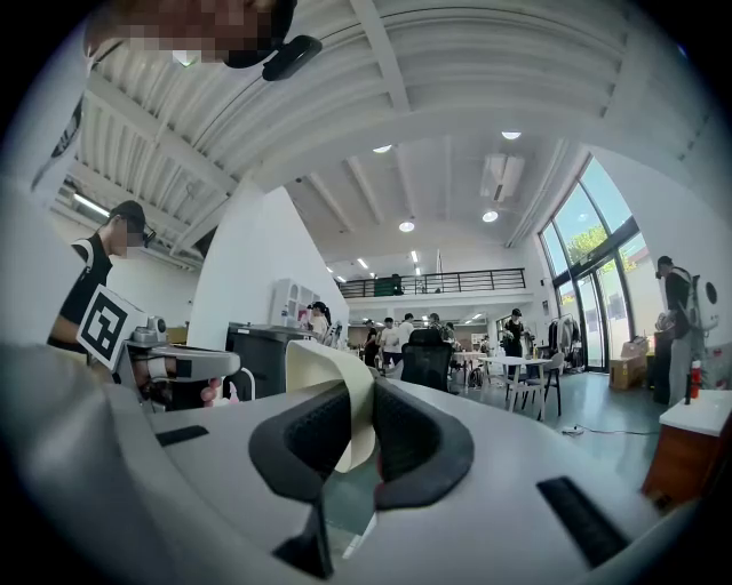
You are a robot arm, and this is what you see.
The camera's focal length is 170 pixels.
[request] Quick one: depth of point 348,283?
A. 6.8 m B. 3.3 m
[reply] A.
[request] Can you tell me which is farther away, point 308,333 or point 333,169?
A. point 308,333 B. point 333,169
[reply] B.
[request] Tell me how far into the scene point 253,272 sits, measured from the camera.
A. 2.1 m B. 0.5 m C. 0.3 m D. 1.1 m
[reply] A.
